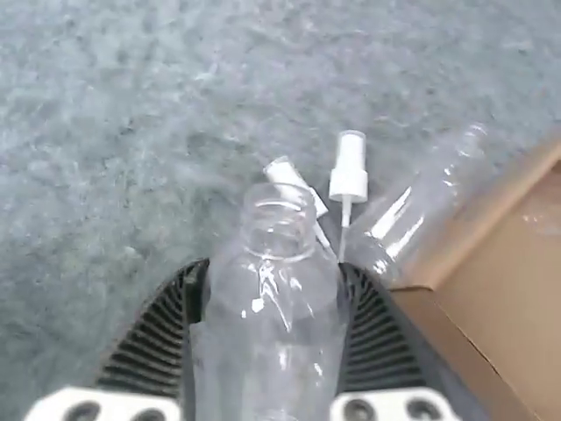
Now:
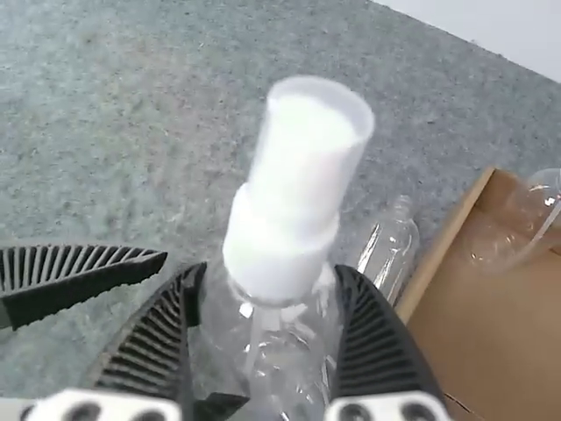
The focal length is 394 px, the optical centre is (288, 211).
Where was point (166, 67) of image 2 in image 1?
out of view
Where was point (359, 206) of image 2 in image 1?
[417, 125]
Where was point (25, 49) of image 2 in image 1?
out of view
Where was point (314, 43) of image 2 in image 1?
out of view
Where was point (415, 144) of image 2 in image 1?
[498, 71]
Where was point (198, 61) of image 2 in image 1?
out of view
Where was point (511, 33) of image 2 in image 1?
out of view
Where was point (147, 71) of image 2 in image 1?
out of view
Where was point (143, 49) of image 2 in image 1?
out of view
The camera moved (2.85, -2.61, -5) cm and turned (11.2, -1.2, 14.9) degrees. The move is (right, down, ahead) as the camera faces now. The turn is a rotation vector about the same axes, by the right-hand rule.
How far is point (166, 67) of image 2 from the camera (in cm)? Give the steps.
Match in image 1: out of view, so can't triangulate
Depth by eye ≈ 40.8 cm
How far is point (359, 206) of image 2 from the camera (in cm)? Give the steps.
Match in image 1: (417, 125)
Lens distortion: small
Corrected for the turn = (417, 125) rotated by (-11.2, 1.2, -14.9) degrees = (406, 172)
Parallax in x = 406 - 359 = 47 px
Pixels from centre = 406 - 288 = 118 px
Depth = (focal length × move right - pixels from centre × move ahead) / parallax = (394 × 2.85 - 118 × (-5)) / 47 = (1122.9 - (-590)) / 47 = 1712.9 / 47 = 36.4 cm
